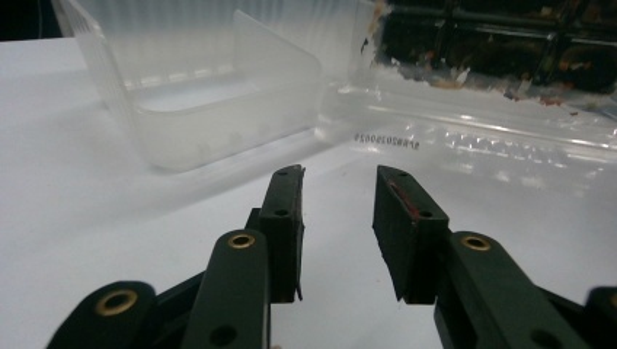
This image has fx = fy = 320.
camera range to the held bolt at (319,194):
no held bolt in this image
pixel (272,125) depth value:
24.8 cm
tub (x, y):
(202,109)
